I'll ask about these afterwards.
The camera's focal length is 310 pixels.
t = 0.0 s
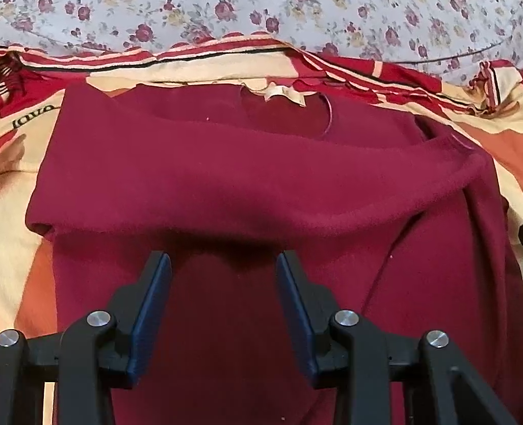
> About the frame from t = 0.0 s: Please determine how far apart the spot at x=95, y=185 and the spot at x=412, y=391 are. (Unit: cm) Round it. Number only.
19
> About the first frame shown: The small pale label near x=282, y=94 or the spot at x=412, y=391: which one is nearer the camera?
spot at x=412, y=391
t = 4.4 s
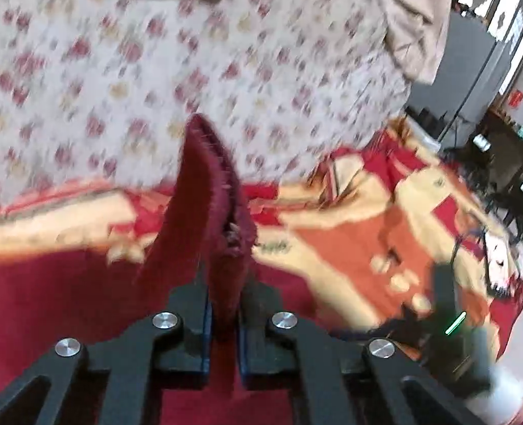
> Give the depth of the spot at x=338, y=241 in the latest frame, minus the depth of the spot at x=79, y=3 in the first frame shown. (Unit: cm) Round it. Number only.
25
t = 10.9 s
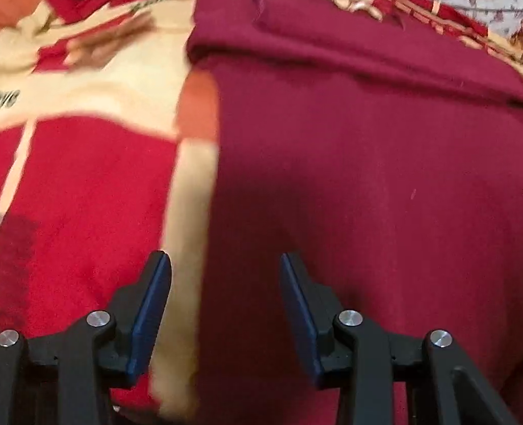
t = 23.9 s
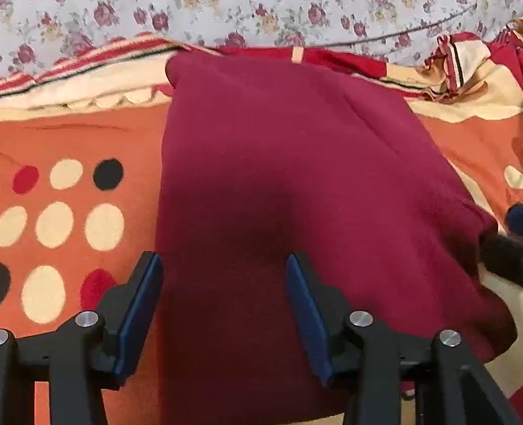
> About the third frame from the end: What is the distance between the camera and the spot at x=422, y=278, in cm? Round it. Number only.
50
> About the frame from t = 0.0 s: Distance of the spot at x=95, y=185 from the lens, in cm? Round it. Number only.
18
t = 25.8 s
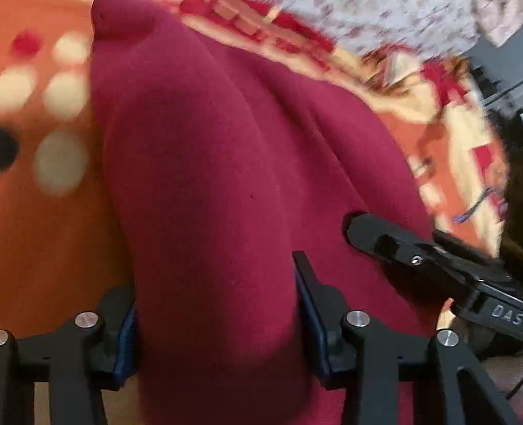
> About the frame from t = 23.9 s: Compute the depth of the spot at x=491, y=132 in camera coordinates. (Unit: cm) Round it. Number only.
33
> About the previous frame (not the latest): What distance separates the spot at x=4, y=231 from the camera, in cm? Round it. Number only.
17
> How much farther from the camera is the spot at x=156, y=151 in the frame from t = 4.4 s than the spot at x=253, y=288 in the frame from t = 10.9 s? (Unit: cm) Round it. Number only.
27
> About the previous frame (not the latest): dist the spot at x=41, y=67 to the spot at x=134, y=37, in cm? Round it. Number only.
12
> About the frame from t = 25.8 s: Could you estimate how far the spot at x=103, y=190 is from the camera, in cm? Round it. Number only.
15
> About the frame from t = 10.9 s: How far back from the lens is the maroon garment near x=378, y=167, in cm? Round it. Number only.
18
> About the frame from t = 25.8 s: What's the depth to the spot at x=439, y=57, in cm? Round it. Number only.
63
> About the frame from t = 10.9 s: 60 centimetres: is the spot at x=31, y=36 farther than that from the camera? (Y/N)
N
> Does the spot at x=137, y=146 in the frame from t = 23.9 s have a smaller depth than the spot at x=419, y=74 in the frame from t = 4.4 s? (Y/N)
Y
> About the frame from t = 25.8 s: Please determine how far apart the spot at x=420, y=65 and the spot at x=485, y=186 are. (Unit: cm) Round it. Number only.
26
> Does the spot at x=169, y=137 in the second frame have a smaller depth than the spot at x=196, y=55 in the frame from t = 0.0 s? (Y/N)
N
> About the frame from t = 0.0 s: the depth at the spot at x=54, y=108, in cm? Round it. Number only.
27
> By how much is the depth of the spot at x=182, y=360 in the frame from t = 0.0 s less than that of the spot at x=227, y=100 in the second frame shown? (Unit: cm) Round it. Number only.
34
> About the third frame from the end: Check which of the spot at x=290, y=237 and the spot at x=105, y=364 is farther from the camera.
spot at x=290, y=237
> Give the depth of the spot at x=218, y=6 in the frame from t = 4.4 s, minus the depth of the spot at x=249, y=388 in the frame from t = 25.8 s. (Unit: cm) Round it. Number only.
31
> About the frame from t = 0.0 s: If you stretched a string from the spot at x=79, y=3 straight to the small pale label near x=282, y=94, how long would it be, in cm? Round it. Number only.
30
